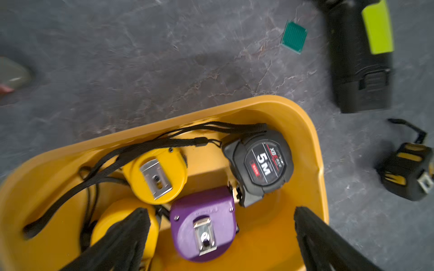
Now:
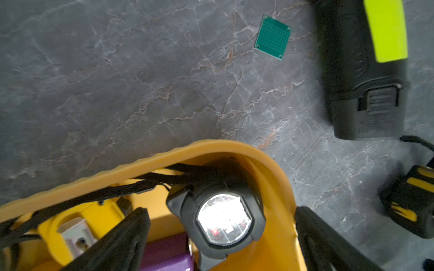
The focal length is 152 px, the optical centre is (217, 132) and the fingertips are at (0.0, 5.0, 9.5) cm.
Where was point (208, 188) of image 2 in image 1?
[254, 137]
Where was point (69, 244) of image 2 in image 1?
[147, 179]
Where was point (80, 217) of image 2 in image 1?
[156, 159]
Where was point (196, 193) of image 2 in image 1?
[245, 141]
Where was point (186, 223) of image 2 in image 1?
[237, 164]
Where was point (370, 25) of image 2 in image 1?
[366, 28]
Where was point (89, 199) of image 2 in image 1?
[163, 144]
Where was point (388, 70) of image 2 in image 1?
[379, 60]
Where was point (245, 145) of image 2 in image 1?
[286, 100]
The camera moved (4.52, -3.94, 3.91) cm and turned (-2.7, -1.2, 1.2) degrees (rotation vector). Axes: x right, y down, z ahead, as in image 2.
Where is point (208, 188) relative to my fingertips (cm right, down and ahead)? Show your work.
Match in image 1: (254, 137)
Lens distortion: small
With the camera's turn undone = (254, 137) rotated by (2.7, 1.2, -1.2) degrees = (257, 129)
Shift in y = 129 - 188 = -59 px
Pixels from centre = 129 - 132 = -3 px
Depth = (focal length × move down - pixels from centre × move ahead) / shift = (152 × (-3.94) - (-3) × 3.91) / (-59) = (-598.88 - (-11.73)) / (-59) = -587.15 / (-59) = 10.0 cm
Right of the camera ≈ -0.6 cm
Down from the camera ≈ 3.4 cm
Offset = (right, down, depth) - fingertips = (-0.6, 3.4, 10.0) - (0.0, 5.0, 9.5) = (-0.6, -1.6, 0.5) cm
Is that point where the fingertips would close? maybe
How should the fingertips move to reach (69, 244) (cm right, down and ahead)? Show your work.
Match in image 1: (147, 179)
Lens distortion: small
With the camera's turn undone = (147, 179) rotated by (2.7, 1.2, -1.2) degrees = (153, 172)
Shift in x = 153 - 69 = 84 px
Pixels from centre = 153 - 217 = -64 px
Depth = (focal length × move right - pixels from centre × move ahead) / shift = (152 × 4.52 - (-64) × 3.91) / 84 = (687.04 - (-250.24)) / 84 = 937.28 / 84 = 11.2 cm
Right of the camera ≈ -11.0 cm
Down from the camera ≈ 7.7 cm
Offset = (right, down, depth) - fingertips = (-11.0, 7.7, 11.2) - (0.0, 5.0, 9.5) = (-11.0, 2.7, 1.7) cm
Is that point where the fingertips would close? no
